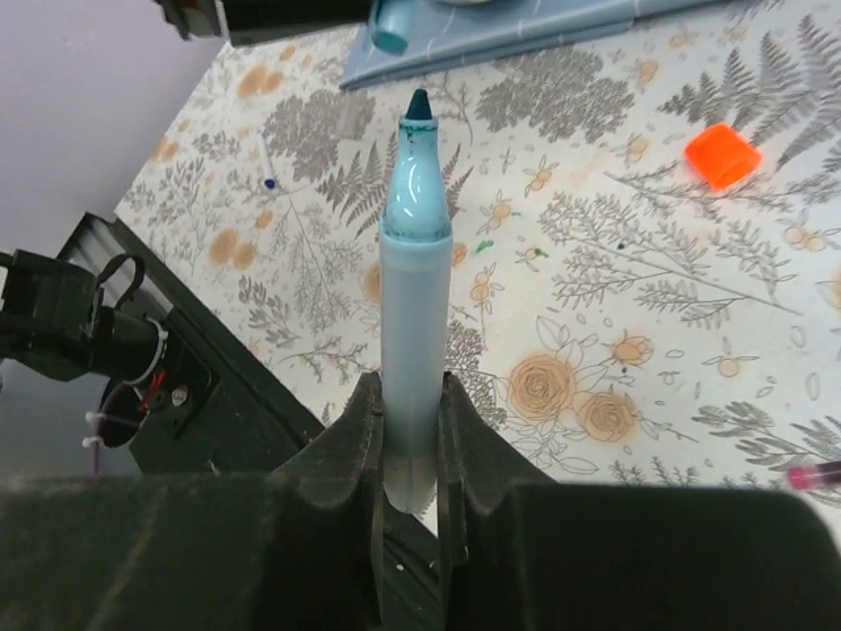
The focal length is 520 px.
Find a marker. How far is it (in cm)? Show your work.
Position in the image: (415, 229)
Endpoints: (381, 301), (447, 301)
Span in pixels = 447 - 381 = 66 px
True span ~ 1.3 cm
Depth = focal length * true span / span in pixels = 520 * 1.3 / 66 = 10.2 cm
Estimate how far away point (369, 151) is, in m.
0.448
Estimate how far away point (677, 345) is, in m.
0.273
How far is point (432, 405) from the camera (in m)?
0.118
